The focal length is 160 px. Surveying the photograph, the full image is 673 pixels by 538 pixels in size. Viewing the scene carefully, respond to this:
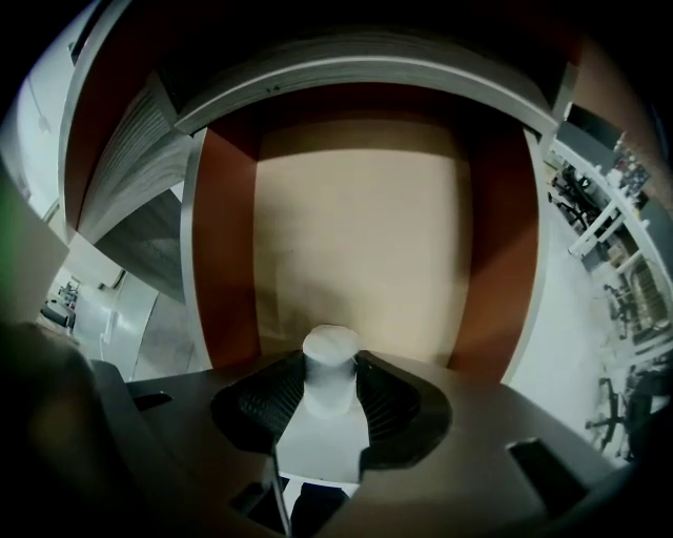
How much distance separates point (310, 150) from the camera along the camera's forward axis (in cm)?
9.0

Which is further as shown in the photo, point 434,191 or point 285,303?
point 285,303

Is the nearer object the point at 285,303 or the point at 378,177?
the point at 378,177

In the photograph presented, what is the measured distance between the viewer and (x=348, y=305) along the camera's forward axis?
10.2 centimetres

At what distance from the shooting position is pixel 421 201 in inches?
3.33

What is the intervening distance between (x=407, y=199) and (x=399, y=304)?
66 millimetres

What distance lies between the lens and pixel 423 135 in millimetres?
77

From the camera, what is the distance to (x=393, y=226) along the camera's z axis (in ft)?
0.295

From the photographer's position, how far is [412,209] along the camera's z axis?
3.40 inches

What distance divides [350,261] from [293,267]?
0.038 metres

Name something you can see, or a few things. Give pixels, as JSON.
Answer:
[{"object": "drawer", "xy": [223, 243]}]

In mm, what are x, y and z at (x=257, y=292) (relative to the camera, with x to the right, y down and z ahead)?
(-58, 16, 111)

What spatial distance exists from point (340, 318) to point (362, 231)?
2.30 inches

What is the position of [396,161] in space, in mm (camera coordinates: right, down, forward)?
(38, -68, 83)

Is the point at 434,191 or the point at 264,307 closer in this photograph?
the point at 434,191

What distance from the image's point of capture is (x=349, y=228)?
94mm

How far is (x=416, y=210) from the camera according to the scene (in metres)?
0.086

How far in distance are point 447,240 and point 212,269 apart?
5.49 inches
